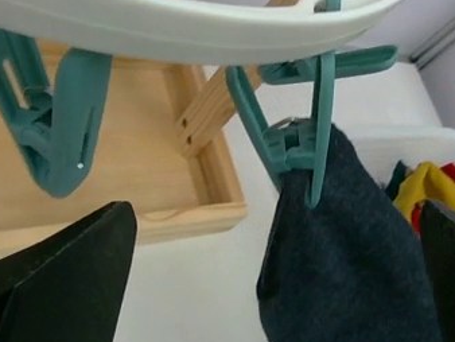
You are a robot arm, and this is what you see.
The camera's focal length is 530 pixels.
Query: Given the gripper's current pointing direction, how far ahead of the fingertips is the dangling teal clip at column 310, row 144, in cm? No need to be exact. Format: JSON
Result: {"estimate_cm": 3}
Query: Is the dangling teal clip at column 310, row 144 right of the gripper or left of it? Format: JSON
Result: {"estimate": "right"}
